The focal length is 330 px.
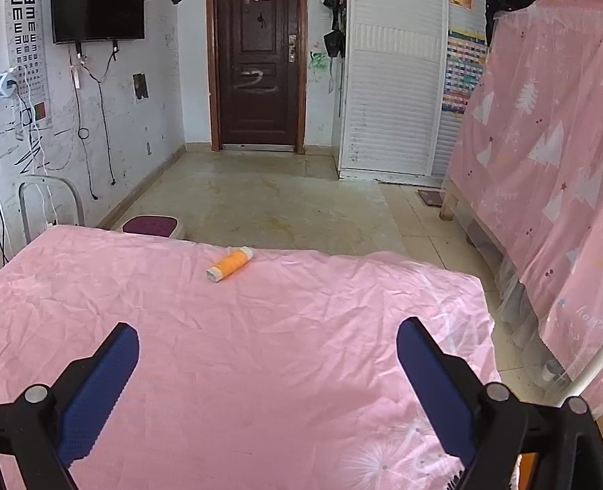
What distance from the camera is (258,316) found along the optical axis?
30.8 cm

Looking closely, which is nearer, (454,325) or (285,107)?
(454,325)

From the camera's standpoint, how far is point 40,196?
3.723 ft

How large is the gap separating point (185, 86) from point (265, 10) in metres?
1.04

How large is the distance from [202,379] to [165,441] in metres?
0.06

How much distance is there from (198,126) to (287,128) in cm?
87.3

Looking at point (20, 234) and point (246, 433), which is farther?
point (20, 234)

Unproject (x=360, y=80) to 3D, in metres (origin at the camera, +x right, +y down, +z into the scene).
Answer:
(0.462, -1.202, 2.204)

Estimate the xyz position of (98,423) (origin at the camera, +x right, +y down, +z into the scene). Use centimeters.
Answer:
(-5.4, 5.0, 6.9)

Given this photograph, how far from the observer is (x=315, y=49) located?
2.56 m

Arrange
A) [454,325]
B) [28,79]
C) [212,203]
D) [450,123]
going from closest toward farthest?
[454,325], [28,79], [212,203], [450,123]

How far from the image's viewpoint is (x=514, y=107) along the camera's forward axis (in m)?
1.36

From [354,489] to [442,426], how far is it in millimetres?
144

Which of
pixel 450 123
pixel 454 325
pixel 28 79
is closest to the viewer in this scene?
pixel 454 325

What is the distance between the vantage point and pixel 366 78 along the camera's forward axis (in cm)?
219.0

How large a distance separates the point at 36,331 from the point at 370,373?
323mm

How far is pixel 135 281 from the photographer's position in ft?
1.09

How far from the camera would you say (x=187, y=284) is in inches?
13.27

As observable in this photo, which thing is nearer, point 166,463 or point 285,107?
point 166,463

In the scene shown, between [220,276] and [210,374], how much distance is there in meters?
0.12

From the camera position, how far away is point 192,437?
0.20 meters

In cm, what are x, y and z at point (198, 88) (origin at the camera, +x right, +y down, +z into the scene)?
(-94.1, -147.9, 274.8)

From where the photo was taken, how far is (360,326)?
11.72 inches
